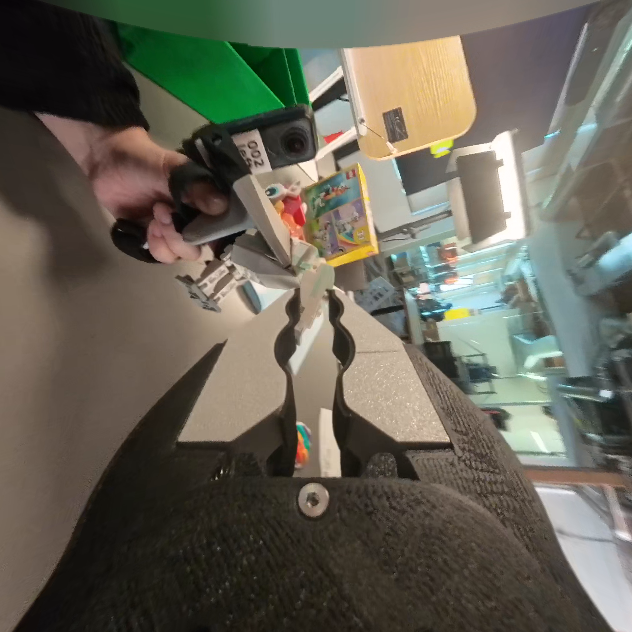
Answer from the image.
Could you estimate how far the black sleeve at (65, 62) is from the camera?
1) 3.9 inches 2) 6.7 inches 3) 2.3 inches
2)

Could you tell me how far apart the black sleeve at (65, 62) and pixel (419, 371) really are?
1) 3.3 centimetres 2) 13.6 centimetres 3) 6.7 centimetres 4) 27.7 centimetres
4)

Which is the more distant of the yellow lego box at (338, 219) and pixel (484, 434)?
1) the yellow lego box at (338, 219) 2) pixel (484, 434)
1)

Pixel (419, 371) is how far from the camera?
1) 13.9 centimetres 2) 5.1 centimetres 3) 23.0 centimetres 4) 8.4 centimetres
4)

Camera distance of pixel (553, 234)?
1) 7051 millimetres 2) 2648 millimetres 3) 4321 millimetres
3)

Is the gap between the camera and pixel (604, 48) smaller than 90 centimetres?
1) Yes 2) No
2)

